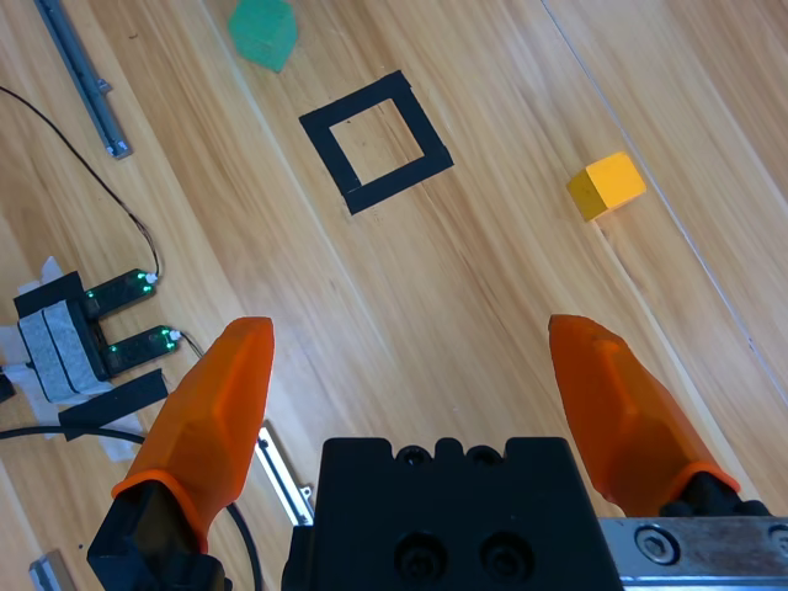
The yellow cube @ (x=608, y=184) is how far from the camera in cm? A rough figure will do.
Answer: ~39cm
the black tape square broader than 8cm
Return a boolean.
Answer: True
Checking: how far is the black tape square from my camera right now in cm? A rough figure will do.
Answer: ~44cm
